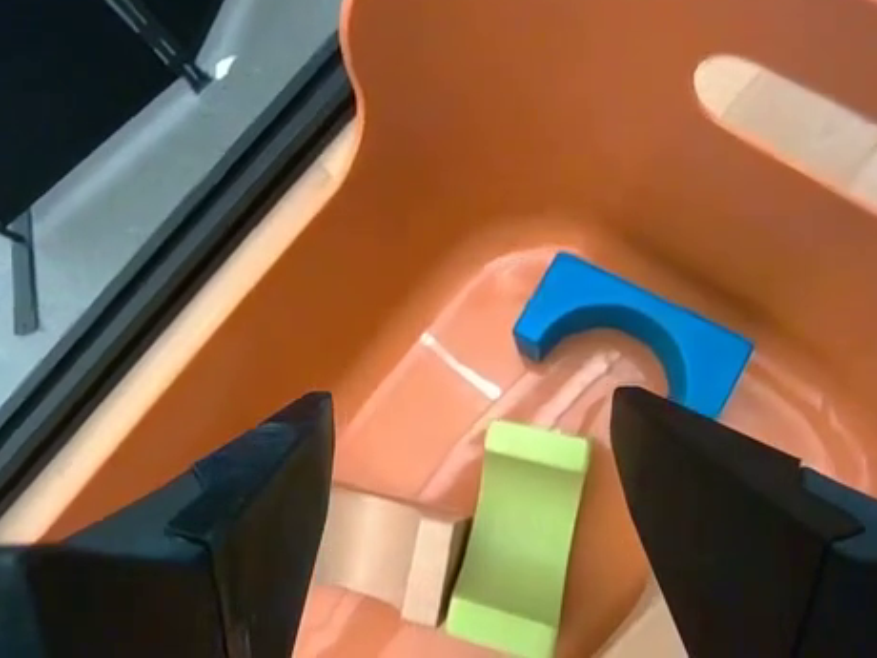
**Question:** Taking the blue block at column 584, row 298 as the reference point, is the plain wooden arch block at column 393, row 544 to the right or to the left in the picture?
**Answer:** left

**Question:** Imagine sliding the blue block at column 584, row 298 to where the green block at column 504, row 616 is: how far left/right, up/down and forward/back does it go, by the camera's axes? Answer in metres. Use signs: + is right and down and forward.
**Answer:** -0.025, 0.087, -0.011

